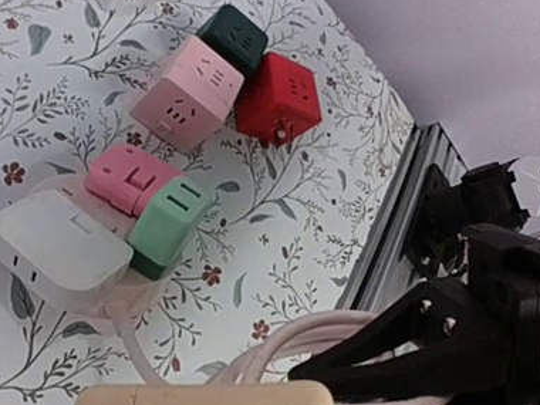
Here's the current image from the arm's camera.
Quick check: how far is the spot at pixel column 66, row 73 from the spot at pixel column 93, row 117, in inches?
Straight line: 1.7 inches.

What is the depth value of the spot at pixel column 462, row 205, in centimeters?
The spot at pixel column 462, row 205 sits about 58.7 centimeters away.

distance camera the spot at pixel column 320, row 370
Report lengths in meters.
Its depth is about 0.173 meters.

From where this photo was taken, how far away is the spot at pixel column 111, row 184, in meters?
Roughly 0.258 meters.

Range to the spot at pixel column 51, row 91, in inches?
It's 13.0 inches away.

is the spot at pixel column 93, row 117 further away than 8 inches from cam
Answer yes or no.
yes

